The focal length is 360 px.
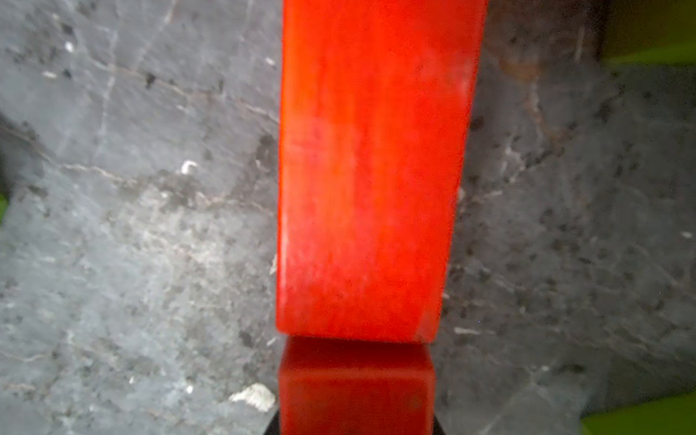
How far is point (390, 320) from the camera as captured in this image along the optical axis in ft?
0.203

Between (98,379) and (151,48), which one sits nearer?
(151,48)

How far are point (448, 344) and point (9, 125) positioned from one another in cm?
11.7

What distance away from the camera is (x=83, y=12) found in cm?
7.9

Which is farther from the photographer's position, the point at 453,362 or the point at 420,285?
the point at 453,362

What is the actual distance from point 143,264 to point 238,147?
1.49 inches

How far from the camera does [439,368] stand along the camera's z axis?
3.85 inches

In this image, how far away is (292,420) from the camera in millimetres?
67

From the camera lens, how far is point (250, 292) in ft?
0.308

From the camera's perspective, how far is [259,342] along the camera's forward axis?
97 millimetres

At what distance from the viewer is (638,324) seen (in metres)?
0.093

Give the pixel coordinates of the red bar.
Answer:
(373, 135)

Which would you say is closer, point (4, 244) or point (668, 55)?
point (668, 55)

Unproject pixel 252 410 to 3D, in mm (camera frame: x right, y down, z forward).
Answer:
(-27, 51, 103)

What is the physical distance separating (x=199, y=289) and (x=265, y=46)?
5.8cm

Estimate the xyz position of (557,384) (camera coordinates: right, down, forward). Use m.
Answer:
(0.060, 0.045, 0.099)

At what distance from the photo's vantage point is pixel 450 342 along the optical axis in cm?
9.6
